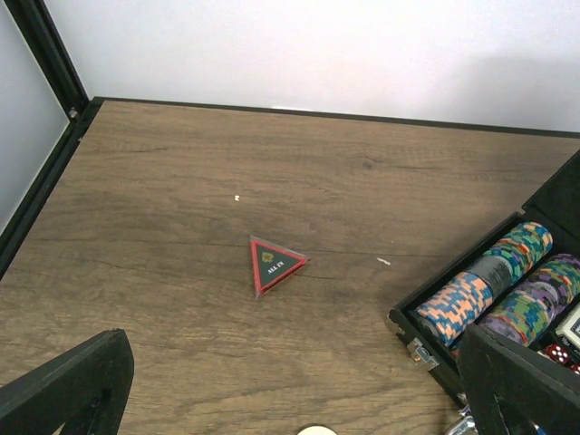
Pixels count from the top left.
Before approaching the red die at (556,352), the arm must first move 24 cm right and 17 cm down.
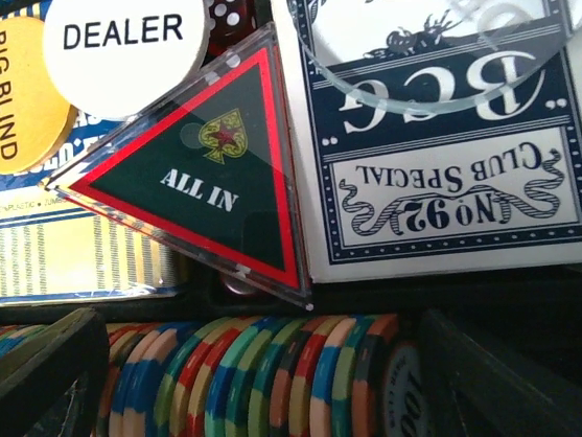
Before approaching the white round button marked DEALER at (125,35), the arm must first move 4 cm left and 6 cm up.
